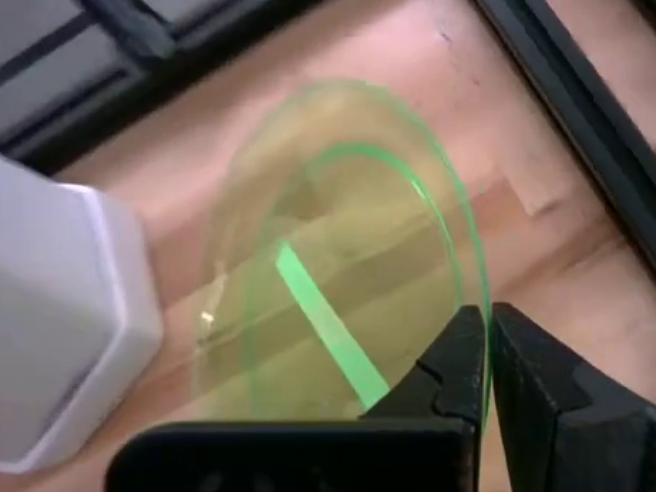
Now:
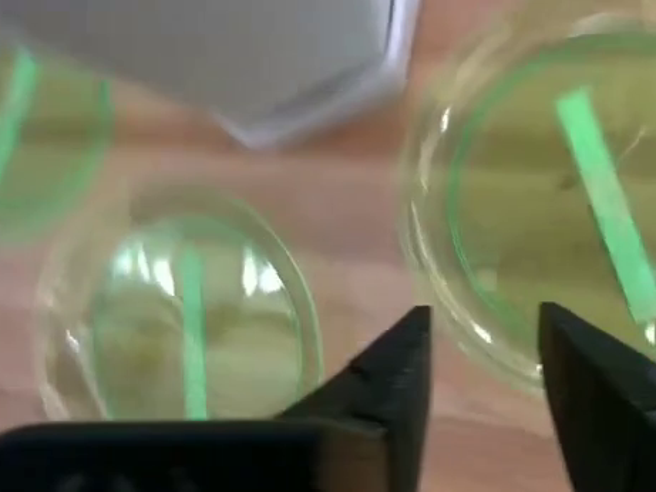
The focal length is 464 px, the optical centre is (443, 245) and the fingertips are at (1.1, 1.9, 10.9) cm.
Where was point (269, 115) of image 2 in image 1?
[41, 435]
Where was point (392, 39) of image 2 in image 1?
[117, 309]
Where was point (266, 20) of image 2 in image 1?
out of view
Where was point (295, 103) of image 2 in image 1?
[57, 408]
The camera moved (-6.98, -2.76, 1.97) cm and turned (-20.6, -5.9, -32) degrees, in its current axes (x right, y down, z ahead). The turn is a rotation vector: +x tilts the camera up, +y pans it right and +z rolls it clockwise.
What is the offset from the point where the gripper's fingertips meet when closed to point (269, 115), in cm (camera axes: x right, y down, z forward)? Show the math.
Match in image 1: (41, 435)
Lens distortion: small
Corrected for the turn = (41, 435) rotated by (20.6, 5.9, 32) degrees = (123, 53)
Shift in x = 123 − 269 = -146 px
Pixels from centre = 123 − 443 = -320 px
Depth = (focal length × move right − pixels from centre × move ahead) / shift = (464 × (-6.98) − (-320) × 1.97) / (-146) = (-3238.72 − (-630.4)) / (-146) = -2608.32 / (-146) = 17.9 cm
Right of the camera = (x − centre x) × depth / focal length = (269 − 443) × 17.9 / 464 = -6.7 cm
Down from the camera = (y − centre y) × depth / focal length = (115 − 245) × 17.9 / 464 = -5.0 cm
From the fingertips = (right, down, depth) − fingertips = (-6.7, -5.0, 17.9) − (1.1, 1.9, 10.9) = (-7.8, -6.9, 7.0) cm
Would the fingertips close on that exact spot? no
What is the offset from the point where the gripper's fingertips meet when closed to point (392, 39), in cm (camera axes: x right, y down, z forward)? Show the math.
Match in image 1: (117, 309)
Lens distortion: small
Corrected for the turn = (117, 309) rotated by (20.6, 5.9, 32) degrees = (221, -26)
Shift in x = 221 − 392 = -171 px
Pixels from centre = 221 − 443 = -222 px
Depth = (focal length × move right − pixels from centre × move ahead) / shift = (464 × (-6.98) − (-222) × 1.97) / (-171) = (-3238.72 − (-437.34)) / (-171) = -2801.38 / (-171) = 16.4 cm
Right of the camera = (x − centre x) × depth / focal length = (392 − 443) × 16.4 / 464 = -1.8 cm
Down from the camera = (y − centre y) × depth / focal length = (39 − 245) × 16.4 / 464 = -7.3 cm
From the fingertips = (right, down, depth) − fingertips = (-1.8, -7.3, 16.4) − (1.1, 1.9, 10.9) = (-2.9, -9.2, 5.5) cm
Would the fingertips close on that exact spot? no
